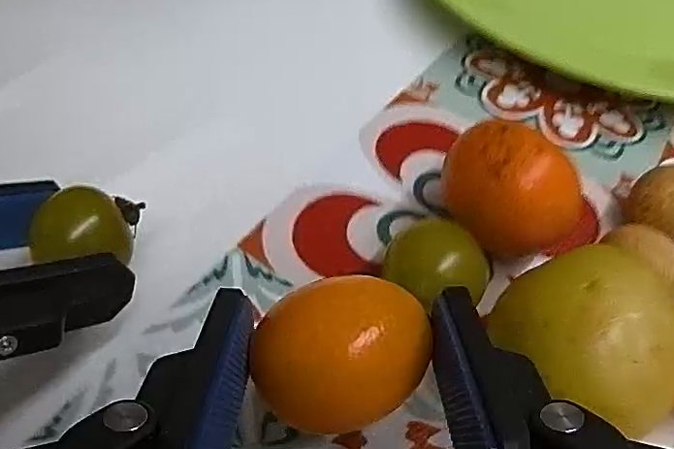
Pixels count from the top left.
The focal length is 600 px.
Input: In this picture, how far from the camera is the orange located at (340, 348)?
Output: Approximately 10.3 cm.
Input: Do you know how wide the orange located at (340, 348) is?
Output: Approximately 3.6 cm.
